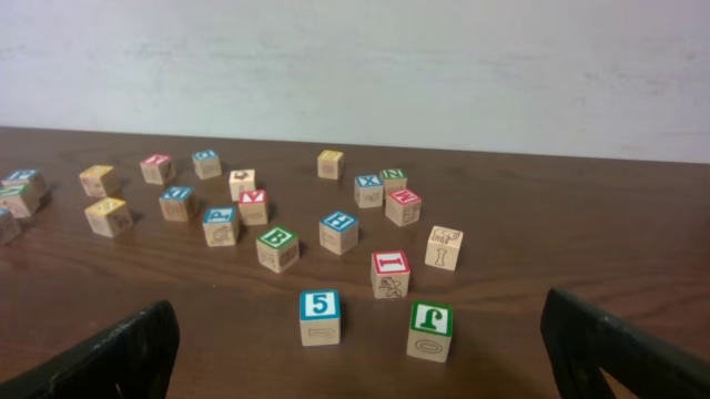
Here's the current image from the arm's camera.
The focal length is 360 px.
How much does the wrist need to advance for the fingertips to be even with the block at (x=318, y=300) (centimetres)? 15
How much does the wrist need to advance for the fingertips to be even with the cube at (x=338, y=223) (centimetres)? 25
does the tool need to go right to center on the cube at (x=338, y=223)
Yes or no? no
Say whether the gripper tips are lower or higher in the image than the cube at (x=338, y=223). lower
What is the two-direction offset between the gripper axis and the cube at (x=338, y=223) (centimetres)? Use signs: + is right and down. (-1, 11)
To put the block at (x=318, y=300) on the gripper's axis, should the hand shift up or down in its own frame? down
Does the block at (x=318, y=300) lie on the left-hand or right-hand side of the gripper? left
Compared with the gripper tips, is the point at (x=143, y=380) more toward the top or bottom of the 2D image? bottom
